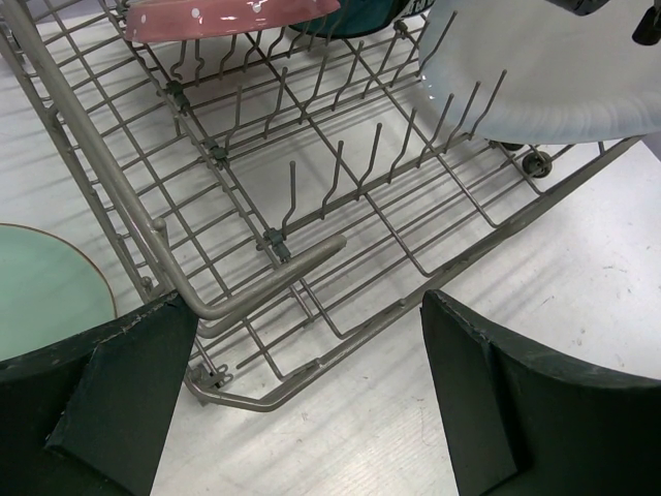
Query: Measuring sideways from the pink plate at 155,21, which edge of the frame, right or left, could a ruler reach in the shortest distance?
Result: Left
Query: Of the two sideways gaps around the pink plate at 155,21, is the gap to the left border the smaller one?
Result: Yes
